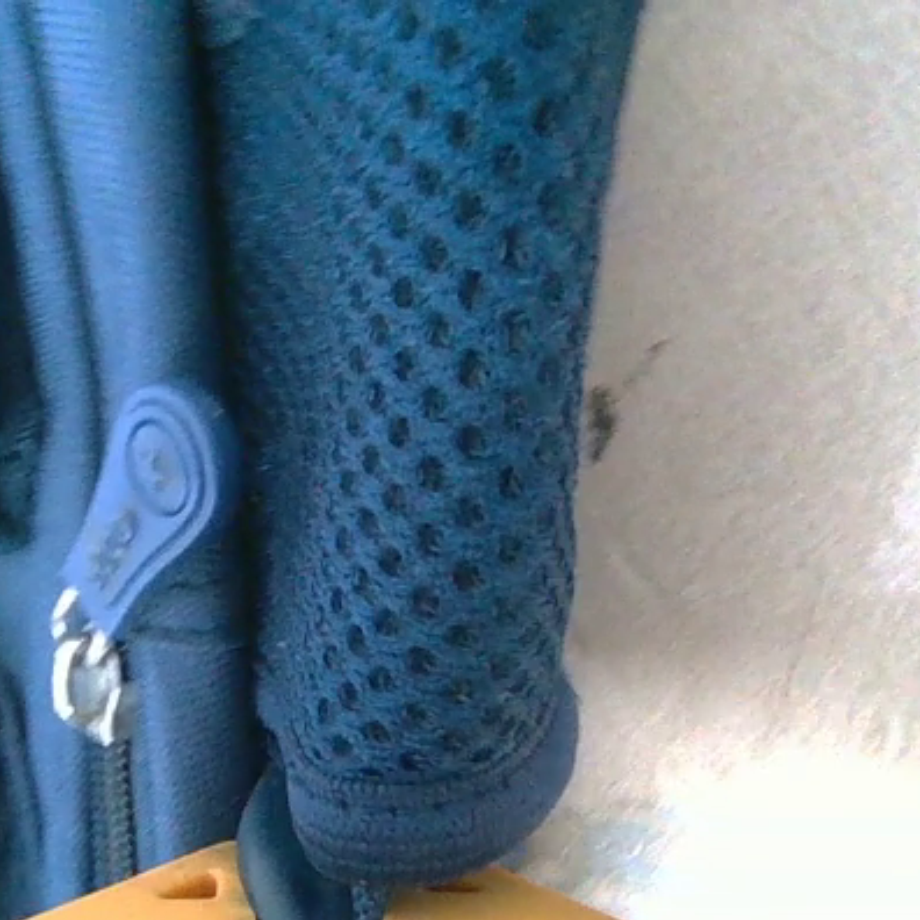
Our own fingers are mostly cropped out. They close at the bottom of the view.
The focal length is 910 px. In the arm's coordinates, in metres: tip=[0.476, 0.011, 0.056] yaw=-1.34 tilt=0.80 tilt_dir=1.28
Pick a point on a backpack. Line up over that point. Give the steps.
Backpack: pixel (82, 372)
Spot straight below the gripper: (532, 797)
Gap right in the picture ≈ -0.032 m
Gap up in the picture ≈ 0.056 m
Picture right, in the arm's axes = (cos(yaw), sin(yaw)) = (cos(-1.34), sin(-1.34)) = (0.229, -0.973)
Picture up, in the arm's axes = (-sin(yaw), cos(yaw)) = (0.973, 0.229)
Move = gap right * picture right + gap up * picture up = -0.032 * (0.229, -0.973) + 0.056 * (0.973, 0.229) = (0.047, 0.044) m
Target = tip + move = (0.476, 0.011) + (0.047, 0.044) = (0.523, 0.055) m
Distance to move = sqrt(0.047^2 + 0.044^2) = 0.064 m
Lined up already (within 0.02 m)? 0.064 >= 0.02, so no
